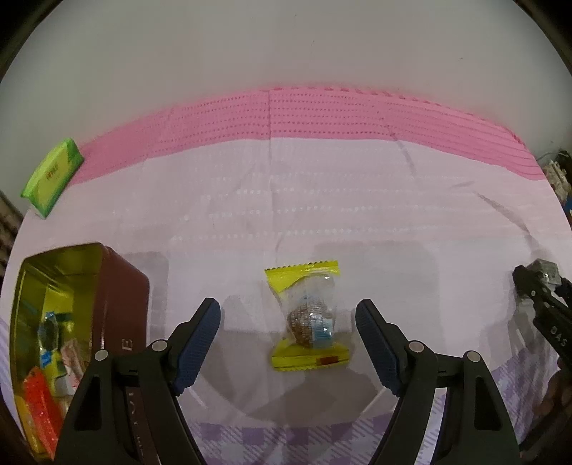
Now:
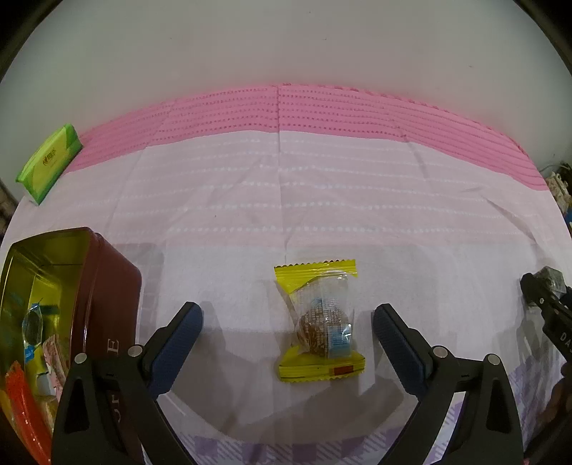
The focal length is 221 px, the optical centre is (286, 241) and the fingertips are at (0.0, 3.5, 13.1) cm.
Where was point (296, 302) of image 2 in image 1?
[285, 300]
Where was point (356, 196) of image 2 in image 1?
[343, 199]
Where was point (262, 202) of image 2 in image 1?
[255, 209]
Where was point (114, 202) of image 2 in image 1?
[119, 214]
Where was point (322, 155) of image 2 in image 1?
[311, 160]
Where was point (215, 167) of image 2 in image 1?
[211, 177]
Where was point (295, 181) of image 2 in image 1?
[286, 187]
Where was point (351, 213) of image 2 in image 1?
[338, 215]
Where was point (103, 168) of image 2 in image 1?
[107, 181]
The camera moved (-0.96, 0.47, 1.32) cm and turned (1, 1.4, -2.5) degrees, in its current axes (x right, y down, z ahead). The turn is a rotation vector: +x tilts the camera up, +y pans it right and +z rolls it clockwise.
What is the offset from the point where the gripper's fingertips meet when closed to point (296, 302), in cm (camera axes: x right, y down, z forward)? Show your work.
Match in image 1: (285, 300)
Lens distortion: small
Corrected for the turn = (285, 300) rotated by (-1, -1.4, 2.5) degrees = (277, 304)
Shift in x = 277 - 296 = -19 px
Pixels from centre = 277 - 286 = -9 px
Depth = (focal length * move right - pixels from centre * move ahead) / shift = (221 * (-0.96) - (-9) * 1.32) / (-19) = (-212.16 - (-11.88)) / (-19) = -200.28 / (-19) = 10.5 cm
Right of the camera = (x - centre x) * depth / focal length = (296 - 286) * 10.5 / 221 = 0.5 cm
Down from the camera = (y - centre y) * depth / focal length = (302 - 241) * 10.5 / 221 = 2.9 cm
From the fingertips = (right, down, depth) - fingertips = (0.5, 2.9, 10.5) - (0.0, 3.5, 13.1) = (0.5, -0.6, -2.6) cm
Between the fingers? maybe
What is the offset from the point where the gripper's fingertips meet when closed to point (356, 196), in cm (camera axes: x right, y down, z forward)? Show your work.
Match in image 1: (343, 199)
Lens distortion: too large to triangulate
Depth by eye: about 15.0 cm
Right of the camera: about 5.0 cm
Down from the camera: about -3.2 cm
From the fingertips = (right, down, depth) - fingertips = (5.0, -3.2, 15.0) - (0.0, 3.5, 13.1) = (5.0, -6.7, 1.9) cm
Between the fingers? no
